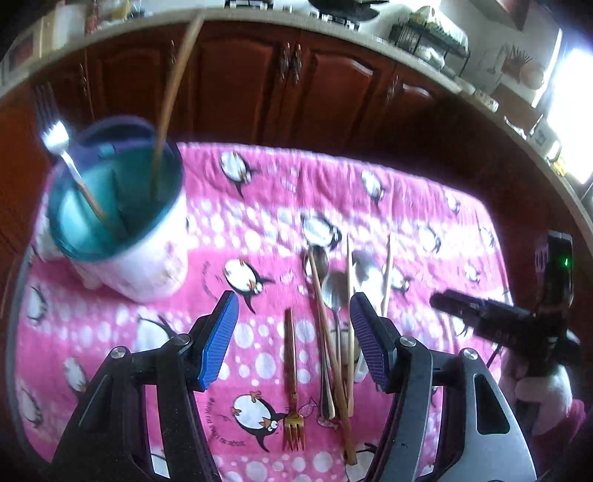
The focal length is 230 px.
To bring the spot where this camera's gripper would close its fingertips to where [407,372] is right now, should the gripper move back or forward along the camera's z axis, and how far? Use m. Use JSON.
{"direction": "back", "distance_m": 0.069}

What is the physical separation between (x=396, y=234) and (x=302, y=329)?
0.675 feet

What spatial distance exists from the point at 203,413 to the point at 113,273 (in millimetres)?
139

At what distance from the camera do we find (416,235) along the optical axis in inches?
12.83

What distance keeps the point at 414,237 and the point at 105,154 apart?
1.349 feet

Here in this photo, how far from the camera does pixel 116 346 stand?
0.156m

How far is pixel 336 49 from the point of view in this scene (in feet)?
1.919

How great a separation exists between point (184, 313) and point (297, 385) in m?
0.128

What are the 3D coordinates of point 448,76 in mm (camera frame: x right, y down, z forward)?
(965, -1031, 883)

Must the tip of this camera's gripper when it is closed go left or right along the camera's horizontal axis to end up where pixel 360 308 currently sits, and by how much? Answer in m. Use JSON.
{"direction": "right", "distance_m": 0.034}

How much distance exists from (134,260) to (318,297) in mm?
181

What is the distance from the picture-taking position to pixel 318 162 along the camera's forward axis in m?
0.296

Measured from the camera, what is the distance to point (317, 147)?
958mm

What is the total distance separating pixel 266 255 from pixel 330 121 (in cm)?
81.0

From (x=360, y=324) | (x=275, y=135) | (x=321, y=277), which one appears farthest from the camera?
(x=275, y=135)

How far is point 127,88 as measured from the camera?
535 millimetres

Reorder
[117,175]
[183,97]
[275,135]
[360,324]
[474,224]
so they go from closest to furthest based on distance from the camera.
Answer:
[360,324] → [117,175] → [474,224] → [183,97] → [275,135]

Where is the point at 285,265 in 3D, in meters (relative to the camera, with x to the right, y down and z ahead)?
(-0.009, 0.026, 0.257)

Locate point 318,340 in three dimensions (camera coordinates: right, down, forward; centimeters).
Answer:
(2.5, 9.9, 21.3)

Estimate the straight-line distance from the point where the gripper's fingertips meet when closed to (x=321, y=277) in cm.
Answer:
12.9

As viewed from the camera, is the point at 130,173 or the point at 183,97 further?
the point at 183,97

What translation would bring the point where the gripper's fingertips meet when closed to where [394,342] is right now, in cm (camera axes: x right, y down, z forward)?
(4.1, 0.5, -5.2)

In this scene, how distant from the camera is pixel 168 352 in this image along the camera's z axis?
0.069 metres

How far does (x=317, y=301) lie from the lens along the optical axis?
23.8 centimetres

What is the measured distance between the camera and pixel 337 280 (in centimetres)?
25.6

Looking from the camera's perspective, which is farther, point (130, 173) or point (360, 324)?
point (130, 173)

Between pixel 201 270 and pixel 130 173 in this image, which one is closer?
pixel 130 173
